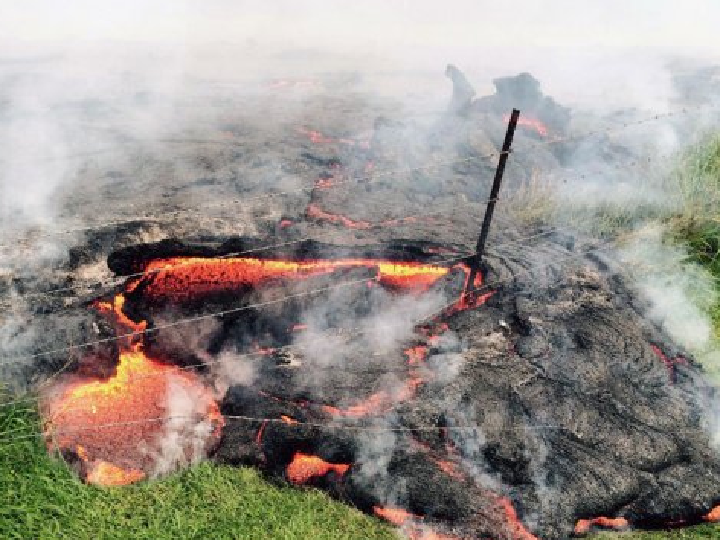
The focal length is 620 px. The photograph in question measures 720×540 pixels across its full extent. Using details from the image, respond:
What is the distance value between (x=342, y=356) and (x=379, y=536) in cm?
112

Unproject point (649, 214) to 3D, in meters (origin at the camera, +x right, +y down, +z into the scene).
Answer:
(2.91, -0.56, 6.31)

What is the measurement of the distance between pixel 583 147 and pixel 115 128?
564 centimetres

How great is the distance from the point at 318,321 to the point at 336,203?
1.50 meters

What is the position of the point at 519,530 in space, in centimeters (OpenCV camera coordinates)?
(84, 137, 326)

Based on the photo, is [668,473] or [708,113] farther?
[708,113]

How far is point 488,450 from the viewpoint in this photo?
3468 millimetres

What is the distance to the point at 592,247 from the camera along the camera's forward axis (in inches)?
207

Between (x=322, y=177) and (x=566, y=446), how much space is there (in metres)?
3.44

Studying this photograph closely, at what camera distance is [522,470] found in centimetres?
343

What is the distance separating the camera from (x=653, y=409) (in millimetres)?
3855

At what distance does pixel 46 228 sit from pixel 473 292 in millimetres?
3224

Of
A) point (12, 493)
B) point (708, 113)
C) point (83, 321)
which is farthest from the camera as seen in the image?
point (708, 113)

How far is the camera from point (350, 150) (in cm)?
678

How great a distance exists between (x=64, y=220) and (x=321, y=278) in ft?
6.92

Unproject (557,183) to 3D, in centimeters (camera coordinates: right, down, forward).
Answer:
(203, -89, 643)

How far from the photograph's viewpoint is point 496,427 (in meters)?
3.55

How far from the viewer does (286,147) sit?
6.69 meters

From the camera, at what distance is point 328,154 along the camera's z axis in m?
6.55

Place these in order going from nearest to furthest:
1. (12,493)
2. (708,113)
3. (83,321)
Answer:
(12,493)
(83,321)
(708,113)

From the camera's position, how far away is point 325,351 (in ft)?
13.1

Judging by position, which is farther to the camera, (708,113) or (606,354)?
(708,113)
